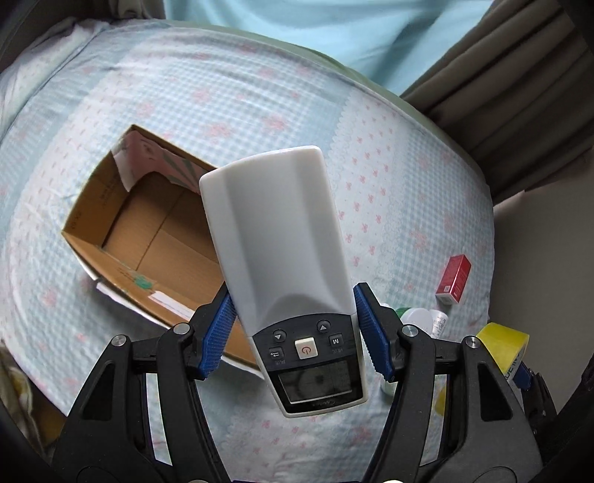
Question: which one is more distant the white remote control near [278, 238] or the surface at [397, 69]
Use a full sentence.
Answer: Measured from the camera, the farther of the white remote control near [278, 238] and the surface at [397, 69] is the surface at [397, 69].

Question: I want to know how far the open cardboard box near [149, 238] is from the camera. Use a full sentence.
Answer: The estimated depth of the open cardboard box near [149, 238] from the camera is 28.8 centimetres.

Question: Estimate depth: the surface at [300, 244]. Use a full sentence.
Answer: The surface at [300, 244] sits 10.4 centimetres from the camera.

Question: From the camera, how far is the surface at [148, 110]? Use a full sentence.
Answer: From the lens, the surface at [148, 110] is about 34.0 centimetres away.

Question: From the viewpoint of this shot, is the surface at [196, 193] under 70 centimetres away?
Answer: Yes

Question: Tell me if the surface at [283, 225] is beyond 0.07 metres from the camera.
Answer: Yes

